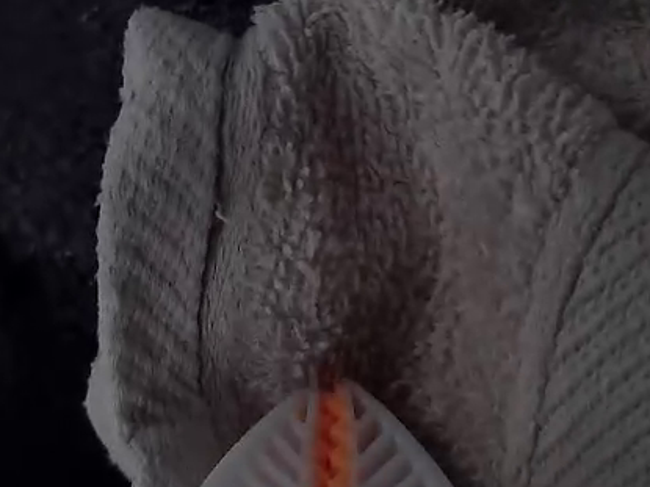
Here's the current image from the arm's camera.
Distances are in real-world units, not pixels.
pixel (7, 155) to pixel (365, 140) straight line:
15.4 cm
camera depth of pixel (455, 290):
13.7 cm
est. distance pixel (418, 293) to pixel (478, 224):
1.5 cm
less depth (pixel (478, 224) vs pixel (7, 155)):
Pixel (478, 224)
